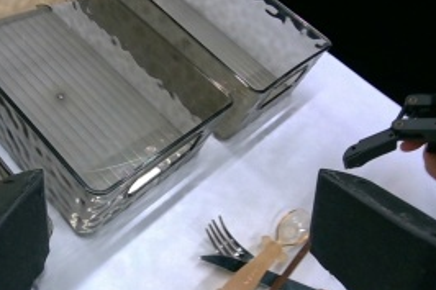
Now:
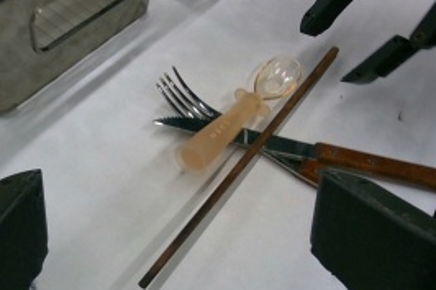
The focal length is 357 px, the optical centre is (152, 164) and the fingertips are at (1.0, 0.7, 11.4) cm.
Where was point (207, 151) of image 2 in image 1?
out of view
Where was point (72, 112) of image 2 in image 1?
[138, 238]
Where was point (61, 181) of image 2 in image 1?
out of view
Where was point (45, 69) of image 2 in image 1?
[123, 205]
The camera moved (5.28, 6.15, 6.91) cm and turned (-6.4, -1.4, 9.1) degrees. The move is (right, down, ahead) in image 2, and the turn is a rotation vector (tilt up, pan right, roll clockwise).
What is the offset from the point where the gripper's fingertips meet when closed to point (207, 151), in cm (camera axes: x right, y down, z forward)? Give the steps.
Match in image 1: out of view, so can't triangulate
Depth by eye ≈ 20.0 cm
Right of the camera = (x - centre x) · depth / focal length = (207 - 152) · 20.0 / 357 = 3.1 cm
Down from the camera = (y - centre y) · depth / focal length = (151 - 164) · 20.0 / 357 = -0.7 cm
From the fingertips = (right, down, depth) - fingertips = (3.1, -0.7, 20.0) - (1.0, 0.7, 11.4) = (2.1, -1.4, 8.6) cm
Is that point where the fingertips would close? no
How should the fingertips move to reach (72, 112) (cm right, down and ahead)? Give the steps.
Match in image 1: (138, 238)
Lens distortion: small
Corrected for the turn = (138, 238) rotated by (6.4, 1.4, -9.1) degrees = (155, 198)
Parallax in y = 198 - 112 = 86 px
Pixels from centre = 198 - 164 = 34 px
Depth = (focal length · move down - pixels from centre · move ahead) / parallax = (357 · 6.15 - 34 · 6.91) / 86 = (2195.55 - 234.94) / 86 = 1960.61 / 86 = 22.8 cm
Right of the camera = (x - centre x) · depth / focal length = (72 - 152) · 22.8 / 357 = -5.1 cm
Down from the camera = (y - centre y) · depth / focal length = (112 - 164) · 22.8 / 357 = -3.3 cm
From the fingertips = (right, down, depth) - fingertips = (-5.1, -3.3, 22.8) - (1.0, 0.7, 11.4) = (-6.1, -4.0, 11.4) cm
Is that point where the fingertips would close? no
